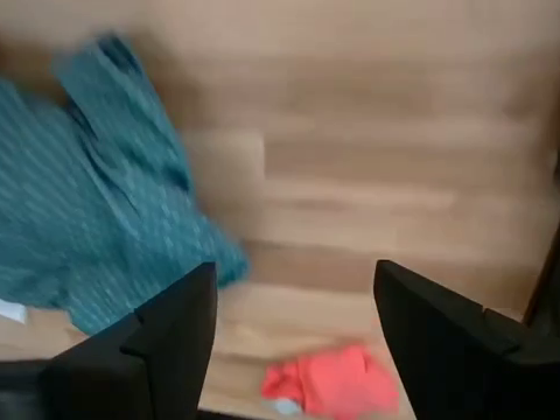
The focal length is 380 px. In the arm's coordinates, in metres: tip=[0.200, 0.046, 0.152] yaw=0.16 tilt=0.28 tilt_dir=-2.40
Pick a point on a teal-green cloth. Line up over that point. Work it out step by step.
Teal-green cloth: at (42, 187)
Going straight down, the gripper lands at: (342, 117)
Error right in the image ≈ -0.172 m
Error up in the image ≈ -0.032 m
Image right, in the arm's axes = (cos(yaw), sin(yaw)) = (cos(0.16), sin(0.16)) = (0.987, 0.159)
Image up, in the arm's axes = (-sin(yaw), cos(yaw)) = (-0.159, 0.987)
Move = error right × image right + error up × image up = -0.172 × (0.987, 0.159) + (-0.032) × (-0.159, 0.987) = (-0.165, -0.059) m
Goal = tip + move = (0.200, 0.046) + (-0.165, -0.059) = (0.035, -0.013) m
Length of the move = √((-0.165)² + (-0.059)²) = 0.175 m
Lined up before the move (within 0.02 m)? 0.175 ≥ 0.02, so no
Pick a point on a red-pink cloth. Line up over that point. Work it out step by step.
Red-pink cloth: at (335, 380)
Going straight down, the gripper lands at: (342, 117)
Error right in the image ≈ 0.019 m
Error up in the image ≈ -0.239 m
Image right, in the arm's axes = (cos(yaw), sin(yaw)) = (cos(0.16), sin(0.16)) = (0.987, 0.159)
Image up, in the arm's axes = (-sin(yaw), cos(yaw)) = (-0.159, 0.987)
Move = error right × image right + error up × image up = 0.019 × (0.987, 0.159) + (-0.239) × (-0.159, 0.987) = (0.057, -0.233) m
Goal = tip + move = (0.200, 0.046) + (0.057, -0.233) = (0.257, -0.187) m
Length of the move = √(0.057² + (-0.233)²) = 0.240 m
Lined up before the move (within 0.02 m)? 0.240 ≥ 0.02, so no
